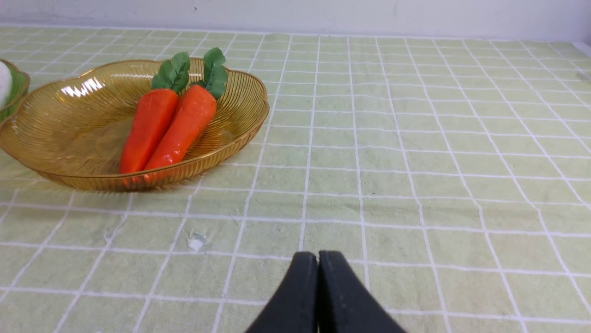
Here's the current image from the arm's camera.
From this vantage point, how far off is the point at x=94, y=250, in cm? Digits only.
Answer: 30.8
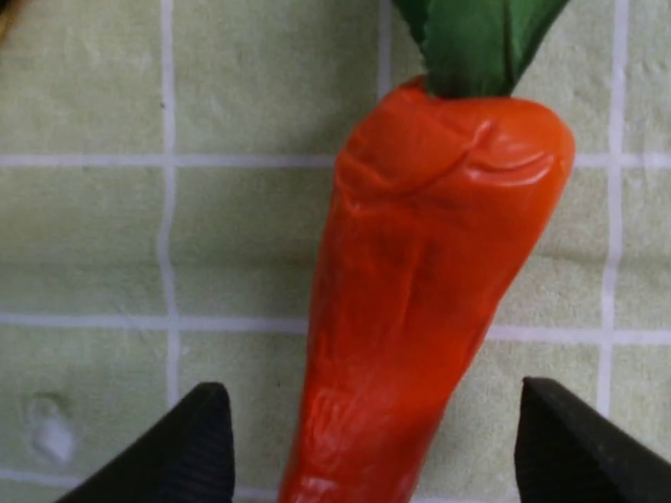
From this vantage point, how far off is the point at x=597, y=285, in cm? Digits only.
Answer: 13.2
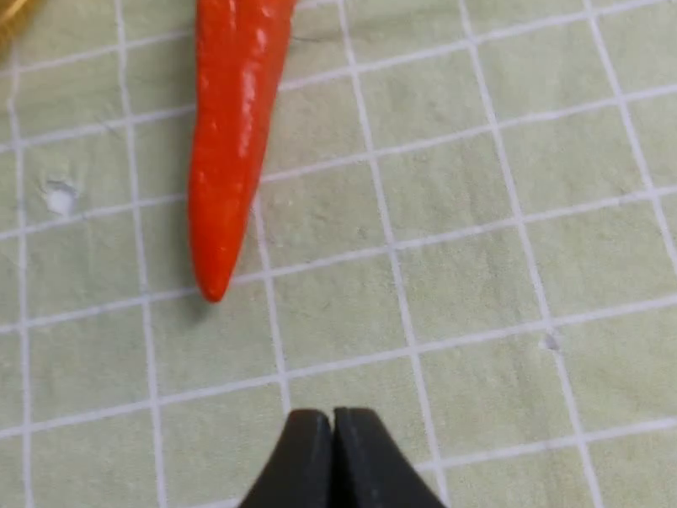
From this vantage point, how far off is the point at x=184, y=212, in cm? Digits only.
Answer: 29.9
